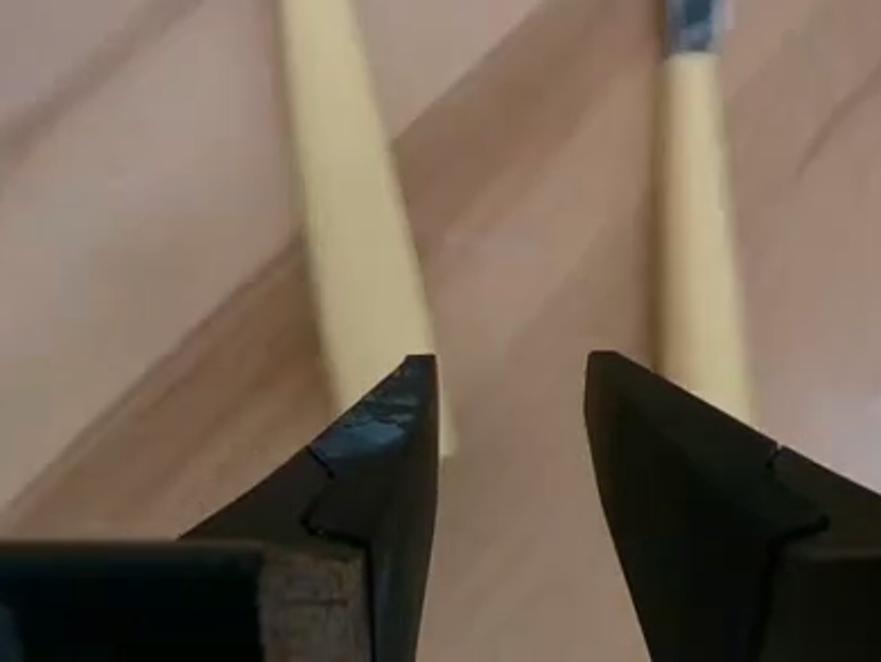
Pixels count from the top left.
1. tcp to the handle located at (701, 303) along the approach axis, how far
5 cm
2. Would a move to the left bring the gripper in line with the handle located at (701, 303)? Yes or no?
no
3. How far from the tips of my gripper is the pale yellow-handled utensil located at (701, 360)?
7 cm
